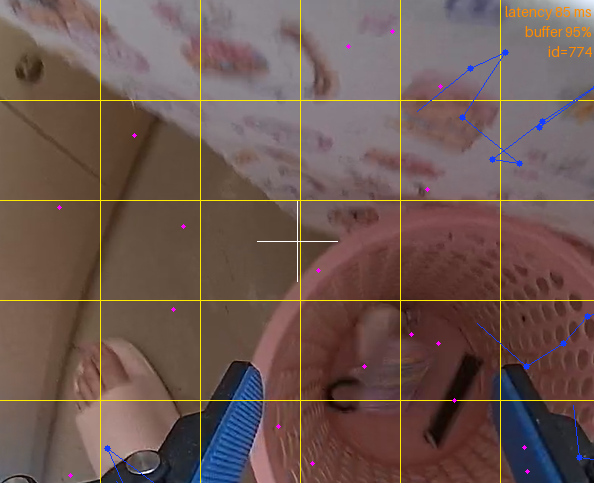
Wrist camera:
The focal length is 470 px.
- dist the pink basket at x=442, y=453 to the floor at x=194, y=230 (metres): 0.35
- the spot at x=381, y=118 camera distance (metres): 0.13
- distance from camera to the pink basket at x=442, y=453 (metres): 0.42
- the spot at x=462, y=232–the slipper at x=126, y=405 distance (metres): 0.34
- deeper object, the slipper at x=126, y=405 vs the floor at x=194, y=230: floor
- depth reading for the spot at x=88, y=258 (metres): 0.47
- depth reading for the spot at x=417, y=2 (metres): 0.07
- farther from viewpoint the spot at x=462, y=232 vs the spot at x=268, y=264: spot at x=268, y=264
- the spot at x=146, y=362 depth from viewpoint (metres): 0.45
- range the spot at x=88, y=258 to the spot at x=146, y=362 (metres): 0.13
